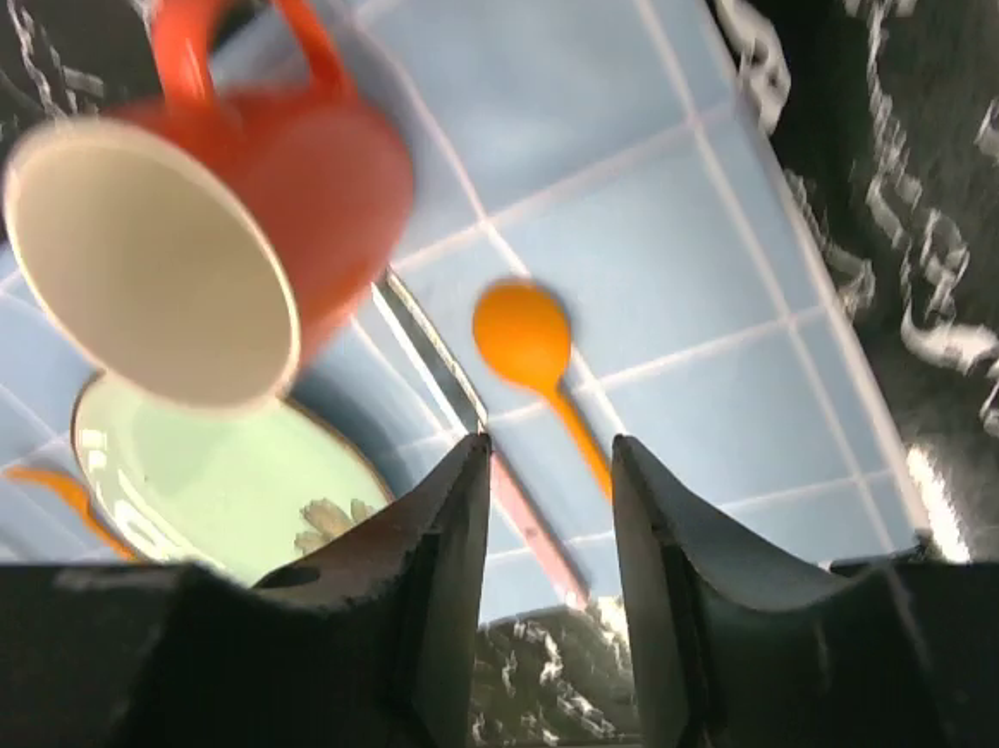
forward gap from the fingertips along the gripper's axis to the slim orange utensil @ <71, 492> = 0.13 metres
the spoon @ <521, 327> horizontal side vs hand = left
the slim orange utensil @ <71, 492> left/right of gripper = left
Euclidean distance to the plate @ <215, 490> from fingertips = 0.30 metres
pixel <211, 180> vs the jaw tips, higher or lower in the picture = higher
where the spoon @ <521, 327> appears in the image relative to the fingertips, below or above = above
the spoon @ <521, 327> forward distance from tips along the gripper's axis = 0.10 metres
